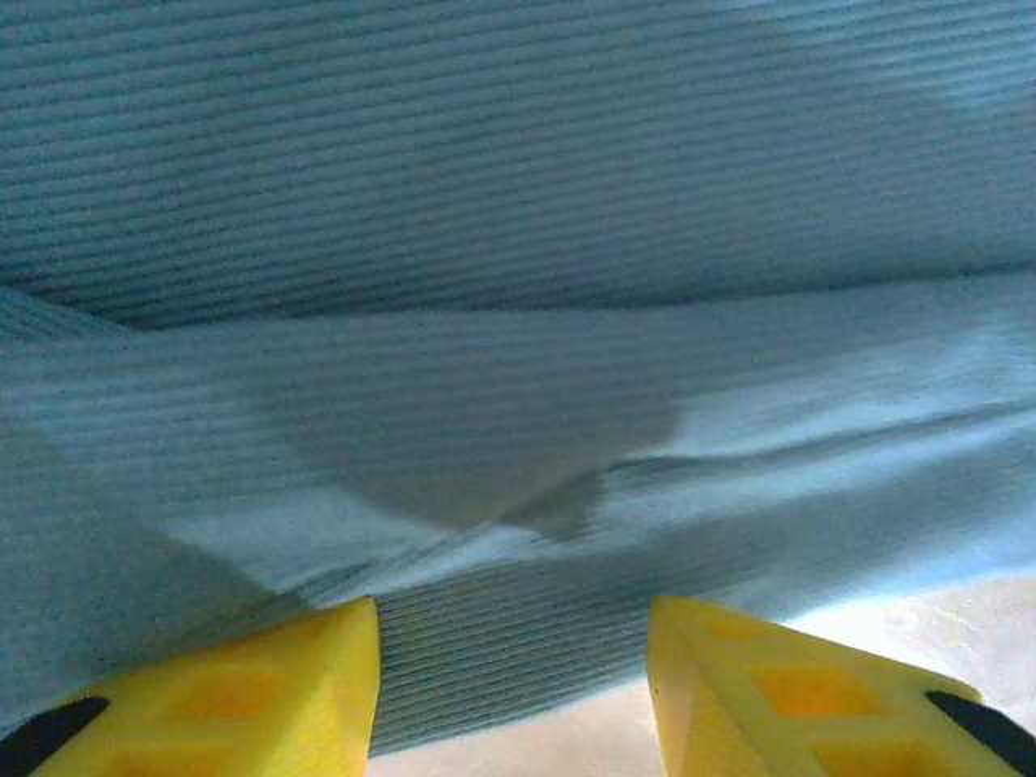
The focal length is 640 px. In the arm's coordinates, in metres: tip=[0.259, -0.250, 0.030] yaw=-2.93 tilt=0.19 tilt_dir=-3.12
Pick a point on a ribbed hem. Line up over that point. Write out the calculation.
Ribbed hem: at (518, 632)
Where the gripper would land: (514, 631)
Offset right in the image ≈ 0.001 m
Offset up in the image ≈ 0.001 m
Image right, in the arm's axes = (cos(yaw), sin(yaw)) = (cos(-2.93), sin(-2.93)) = (-0.978, -0.210)
Image up, in the arm's axes = (-sin(yaw), cos(yaw)) = (0.210, -0.978)
Move = offset right × image right + offset up × image up = 0.001 × (-0.978, -0.210) + 0.001 × (0.210, -0.978) = (-0.001, -0.001) m
New position = tip + move = (0.259, -0.250) + (-0.001, -0.001) = (0.258, -0.251) m
Length of the move = √((-0.001)² + (-0.001)²) = 0.001 m
Lined up before moving (within 0.02 m)? 0.001 < 0.02, so yes
